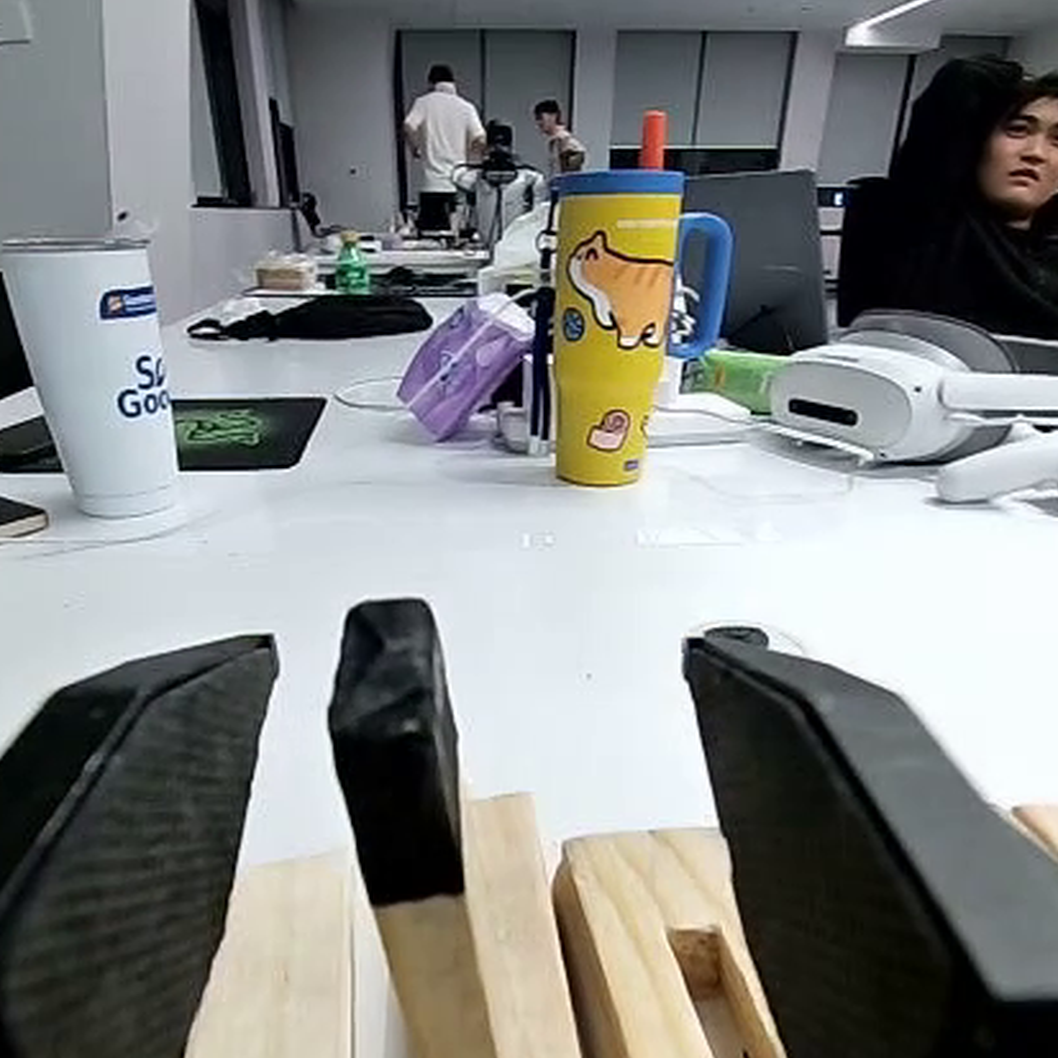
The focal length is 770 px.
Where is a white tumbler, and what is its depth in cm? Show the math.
Location: (80, 293)
Edge pixels: (71, 241), (120, 516)
Size in pixels = √((120 − 71)² + (516 − 241)²) = 279 px
Real size ≈ 16.6 cm
Distance from the camera = focal length × real size ÷ size in pixels = 770 × 16.6 ÷ 279 = 45.8 cm
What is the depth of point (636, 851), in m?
0.21
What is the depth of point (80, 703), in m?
0.07
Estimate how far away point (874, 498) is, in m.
0.55
